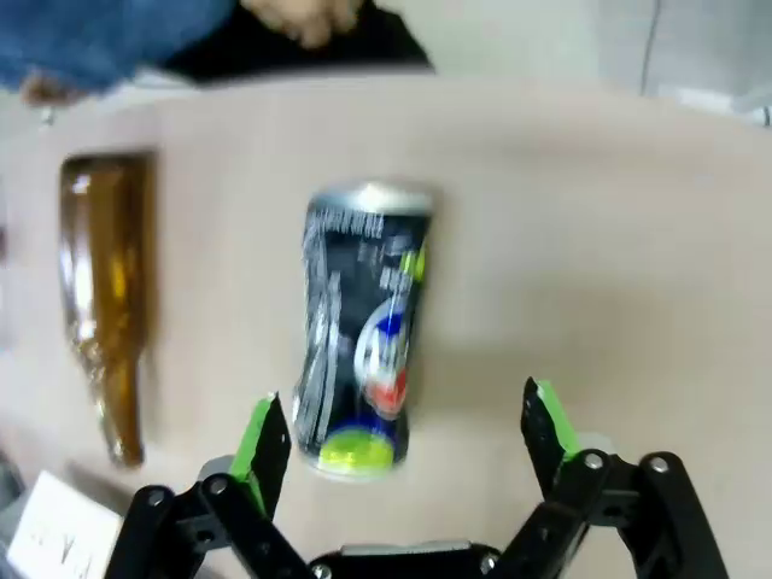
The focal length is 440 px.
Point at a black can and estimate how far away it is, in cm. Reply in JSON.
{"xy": [368, 226], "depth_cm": 15.6}
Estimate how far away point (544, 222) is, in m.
0.18
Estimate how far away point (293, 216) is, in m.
0.21
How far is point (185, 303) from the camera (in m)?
0.24
